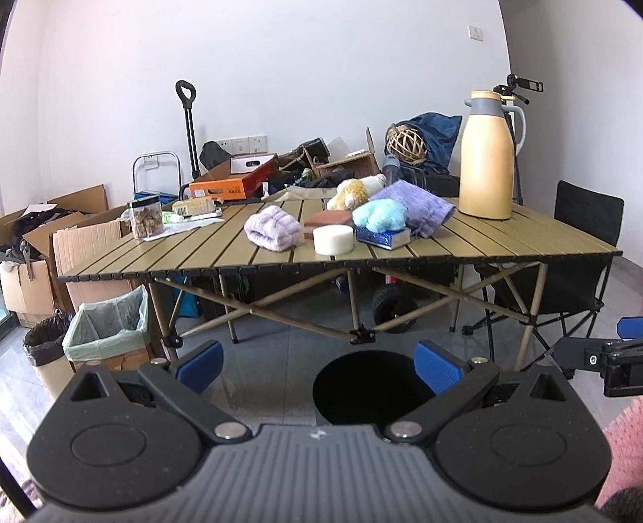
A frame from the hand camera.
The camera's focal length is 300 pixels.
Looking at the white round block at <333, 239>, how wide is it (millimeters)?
approx. 63 mm

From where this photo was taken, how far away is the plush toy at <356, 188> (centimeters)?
approx. 56.0 cm

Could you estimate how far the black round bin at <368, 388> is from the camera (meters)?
approx. 0.605 m

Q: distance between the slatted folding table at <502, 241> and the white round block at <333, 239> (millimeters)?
approx. 319 mm

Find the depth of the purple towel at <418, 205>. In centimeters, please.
approx. 51.2 cm

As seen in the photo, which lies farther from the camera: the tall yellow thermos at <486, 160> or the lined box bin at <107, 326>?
the lined box bin

